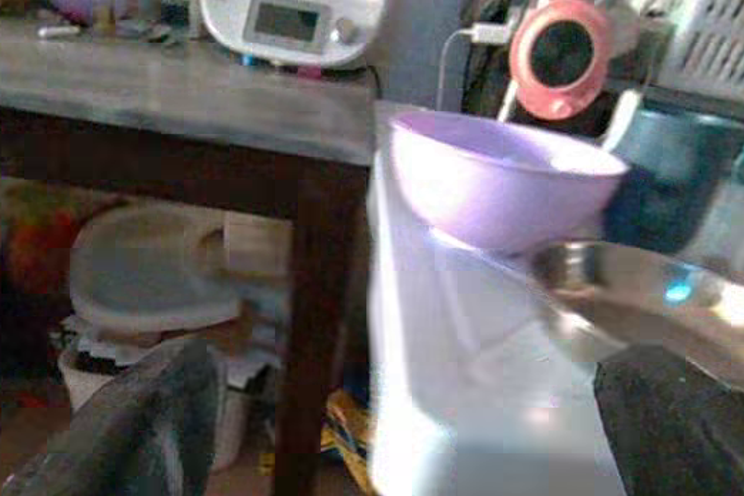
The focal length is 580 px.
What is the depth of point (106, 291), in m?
0.969
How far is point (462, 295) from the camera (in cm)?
27.8
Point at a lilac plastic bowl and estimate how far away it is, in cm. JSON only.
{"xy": [506, 188], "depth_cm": 28.1}
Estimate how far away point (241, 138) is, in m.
0.514
